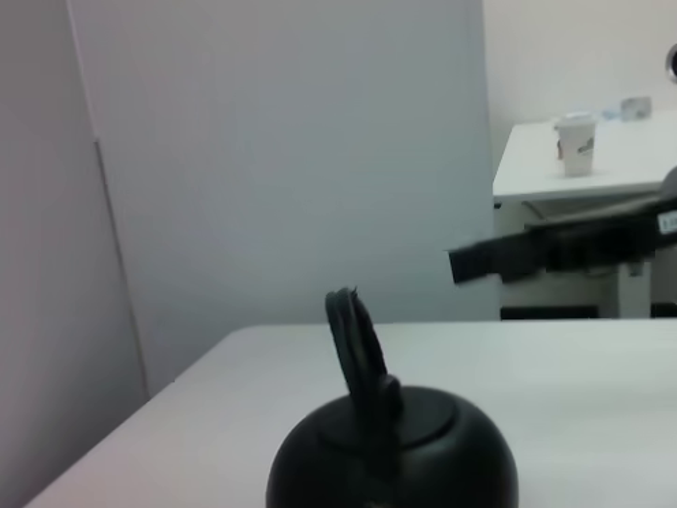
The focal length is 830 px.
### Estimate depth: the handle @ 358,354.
16.5 inches, roughly.

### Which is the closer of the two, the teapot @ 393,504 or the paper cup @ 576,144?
It looks like the teapot is nearer.

